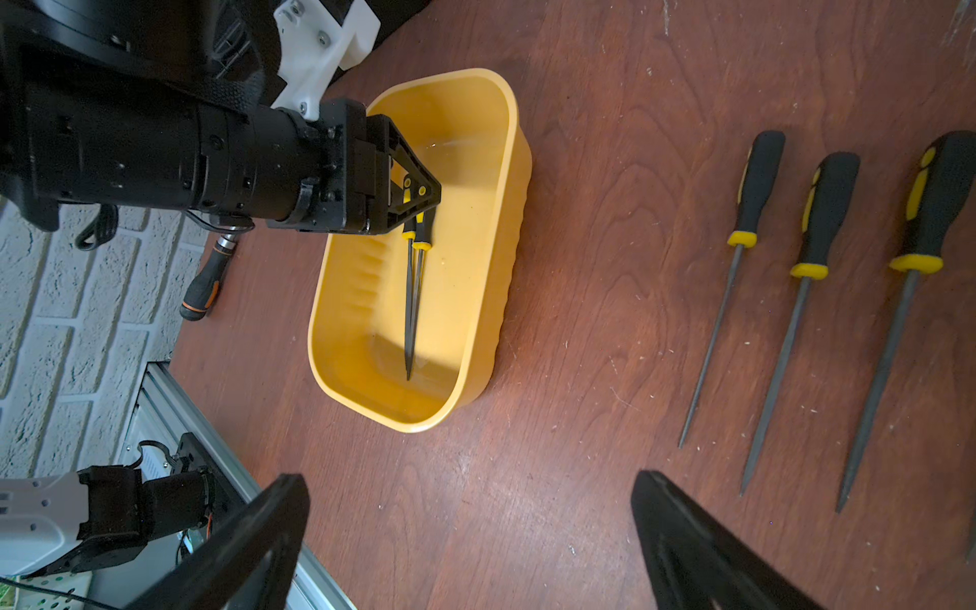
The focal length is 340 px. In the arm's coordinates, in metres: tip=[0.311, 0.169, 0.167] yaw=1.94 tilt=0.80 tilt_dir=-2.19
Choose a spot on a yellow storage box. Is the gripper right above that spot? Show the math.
Yellow storage box: at (452, 113)
Where the gripper would land: (588, 421)
Gap right in the picture ≈ -0.093 m
Gap up in the picture ≈ 0.229 m
Picture right, in the arm's axes = (cos(yaw), sin(yaw)) = (cos(1.94), sin(1.94)) = (-0.361, 0.933)
Picture up, in the arm's axes = (-sin(yaw), cos(yaw)) = (-0.933, -0.361)
Move = gap right * picture right + gap up * picture up = -0.093 * (-0.361, 0.933) + 0.229 * (-0.933, -0.361) = (-0.180, -0.169) m
Goal = tip + move = (0.311, 0.169) + (-0.180, -0.169) = (0.131, 0.000) m
Length of the move = sqrt((-0.180)^2 + (-0.169)^2) = 0.247 m
Lined up (within 0.02 m)? 0.247 >= 0.02, so no
